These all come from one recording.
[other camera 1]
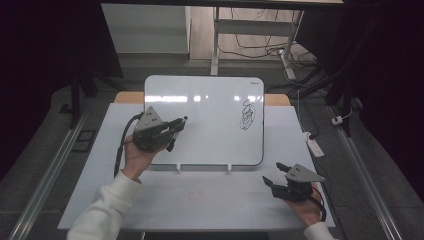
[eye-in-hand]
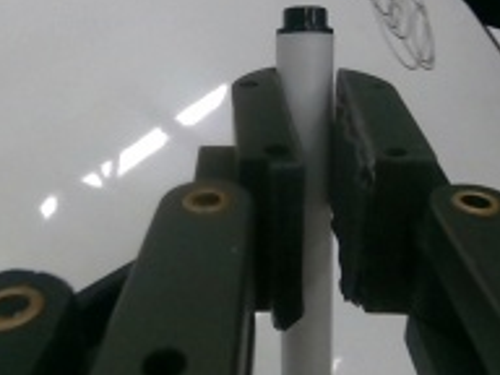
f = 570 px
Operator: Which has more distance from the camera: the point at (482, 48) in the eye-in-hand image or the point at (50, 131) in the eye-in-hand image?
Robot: The point at (482, 48) in the eye-in-hand image
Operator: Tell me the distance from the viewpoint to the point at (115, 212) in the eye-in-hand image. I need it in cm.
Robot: 21.6 cm
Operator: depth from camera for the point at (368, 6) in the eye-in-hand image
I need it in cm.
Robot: 30.4 cm
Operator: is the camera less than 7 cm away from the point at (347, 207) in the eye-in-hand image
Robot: No
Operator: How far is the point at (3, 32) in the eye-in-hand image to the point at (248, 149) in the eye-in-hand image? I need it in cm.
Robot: 16.9 cm
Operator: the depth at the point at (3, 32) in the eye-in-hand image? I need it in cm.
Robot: 21.6 cm
